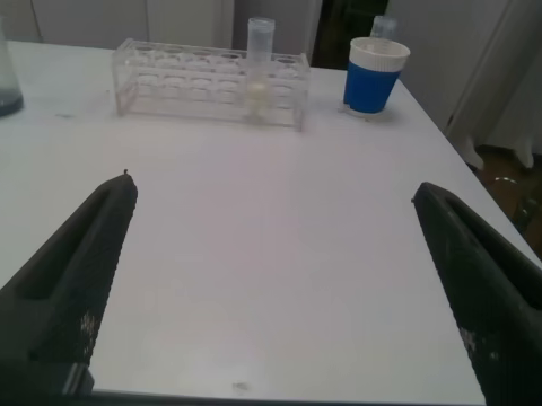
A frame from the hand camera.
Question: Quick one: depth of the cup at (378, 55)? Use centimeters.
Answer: 45.4

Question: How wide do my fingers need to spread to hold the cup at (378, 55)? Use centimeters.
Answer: 6.4

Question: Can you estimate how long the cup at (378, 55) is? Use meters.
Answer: 0.098

